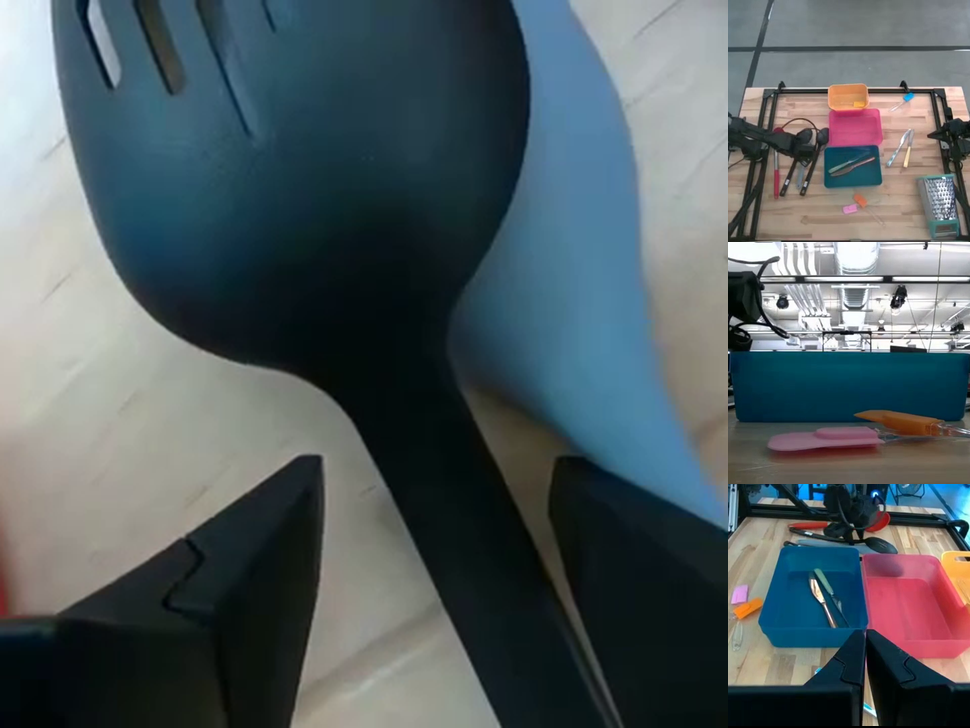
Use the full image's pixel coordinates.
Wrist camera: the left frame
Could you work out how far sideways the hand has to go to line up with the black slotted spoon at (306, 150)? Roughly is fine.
left by 2cm

